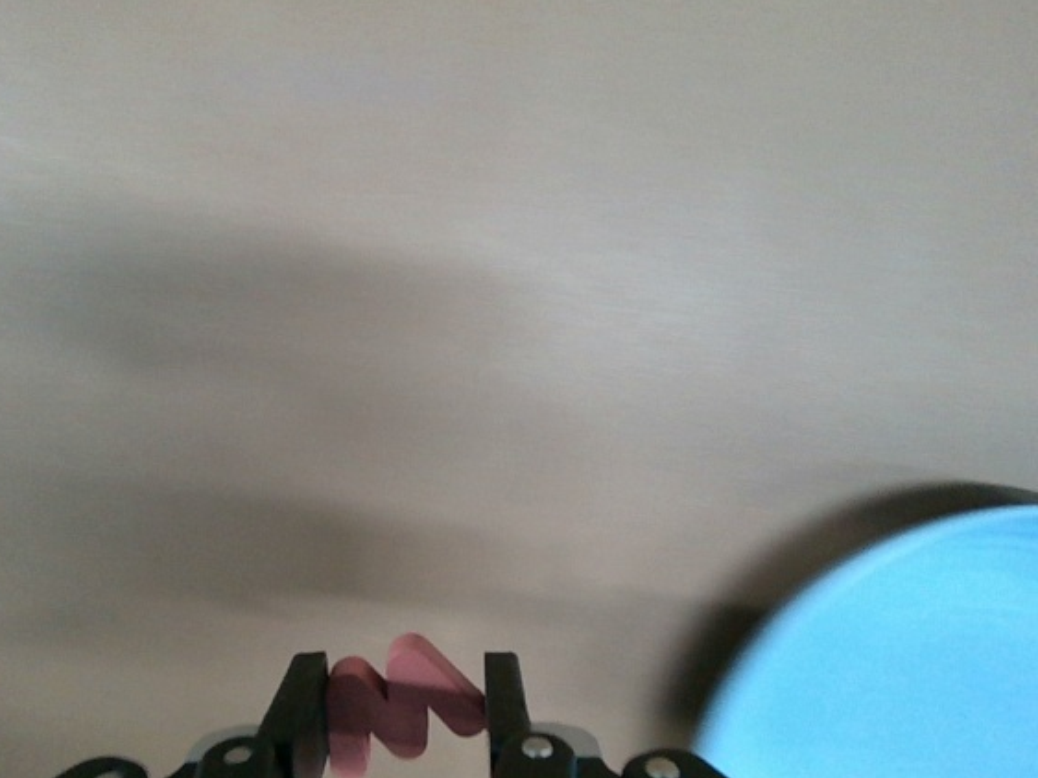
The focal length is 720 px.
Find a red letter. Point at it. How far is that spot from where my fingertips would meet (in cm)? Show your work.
Where the fingertips would meet: pixel (404, 686), depth ≈ 16.4 cm
Red letter: pixel (397, 703), depth ≈ 14.2 cm
Forward = object depth − fingertip depth = 14.2 − 16.4 = -2.2 cm
Right of the fingertips ≈ 0.0 cm
Down from the fingertips ≈ -0.5 cm
Straight-line distance = √(forward² + right² + down²) = √((-2.2)² + 0.0² + (-0.5)²) = 2.3 cm
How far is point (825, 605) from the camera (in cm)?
22.3
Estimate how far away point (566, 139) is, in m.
0.208
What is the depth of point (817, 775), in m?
0.239
